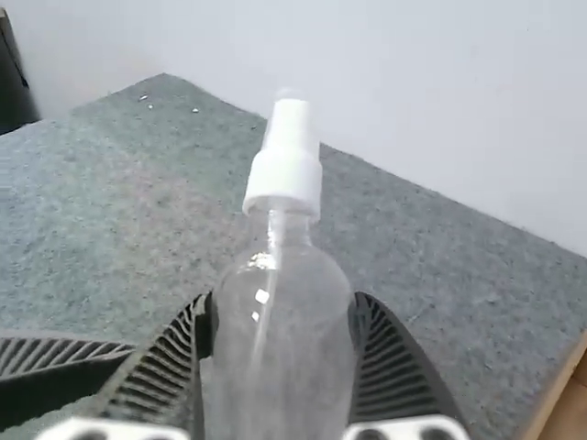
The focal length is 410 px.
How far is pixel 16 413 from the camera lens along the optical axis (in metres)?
0.12

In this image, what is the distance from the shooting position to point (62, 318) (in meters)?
0.32

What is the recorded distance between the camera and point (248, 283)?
0.406ft

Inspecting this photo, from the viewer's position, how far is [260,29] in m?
0.49

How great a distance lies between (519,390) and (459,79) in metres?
0.27

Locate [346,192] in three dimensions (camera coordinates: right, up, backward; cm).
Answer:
(4.9, 3.1, -45.0)

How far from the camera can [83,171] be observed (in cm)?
45.6

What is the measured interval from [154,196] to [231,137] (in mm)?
135

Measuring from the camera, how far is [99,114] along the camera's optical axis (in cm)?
53.5

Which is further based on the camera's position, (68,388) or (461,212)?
(461,212)

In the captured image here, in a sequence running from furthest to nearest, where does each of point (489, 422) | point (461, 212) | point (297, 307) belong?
point (461, 212)
point (489, 422)
point (297, 307)

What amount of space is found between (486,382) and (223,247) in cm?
23.9

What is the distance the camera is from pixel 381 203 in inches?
17.28

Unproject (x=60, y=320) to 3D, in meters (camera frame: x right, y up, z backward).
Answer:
(-0.187, -0.078, -0.322)

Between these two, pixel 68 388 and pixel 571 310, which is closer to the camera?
pixel 68 388

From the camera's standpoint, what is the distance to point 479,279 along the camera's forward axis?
372mm

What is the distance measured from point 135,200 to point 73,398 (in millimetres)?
311

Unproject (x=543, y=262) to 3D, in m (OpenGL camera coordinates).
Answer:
(0.229, -0.040, -0.393)

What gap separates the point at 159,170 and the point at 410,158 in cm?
27.9

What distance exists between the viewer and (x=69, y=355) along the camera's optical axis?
13.7cm

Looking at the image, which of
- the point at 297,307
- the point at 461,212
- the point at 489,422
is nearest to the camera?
the point at 297,307

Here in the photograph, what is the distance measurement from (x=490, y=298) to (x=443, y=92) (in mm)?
199

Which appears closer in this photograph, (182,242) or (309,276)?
(309,276)
